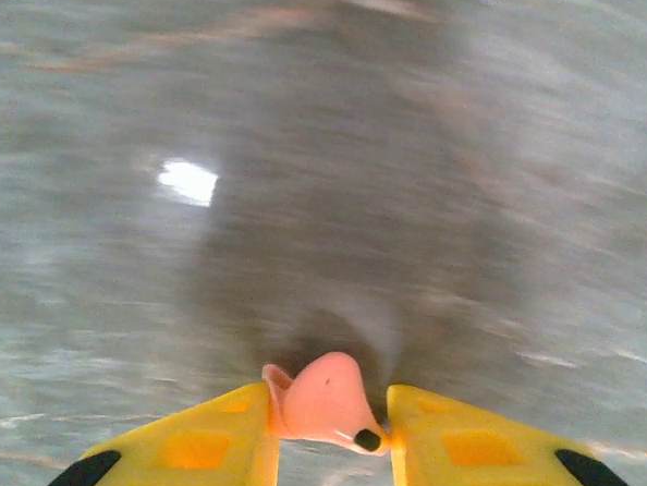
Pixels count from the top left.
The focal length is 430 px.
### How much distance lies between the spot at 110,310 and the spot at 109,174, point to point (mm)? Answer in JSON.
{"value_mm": 29}

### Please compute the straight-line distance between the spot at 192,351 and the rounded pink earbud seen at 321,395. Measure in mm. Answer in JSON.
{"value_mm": 29}

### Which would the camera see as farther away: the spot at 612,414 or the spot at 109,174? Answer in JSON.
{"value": "spot at 612,414"}

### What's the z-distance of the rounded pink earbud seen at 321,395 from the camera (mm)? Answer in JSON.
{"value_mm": 78}

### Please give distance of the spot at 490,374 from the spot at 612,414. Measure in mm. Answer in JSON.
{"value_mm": 30}

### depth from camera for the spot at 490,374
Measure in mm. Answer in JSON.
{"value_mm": 85}

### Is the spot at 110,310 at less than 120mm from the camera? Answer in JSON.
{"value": true}

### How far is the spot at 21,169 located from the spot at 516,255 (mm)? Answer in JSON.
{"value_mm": 81}

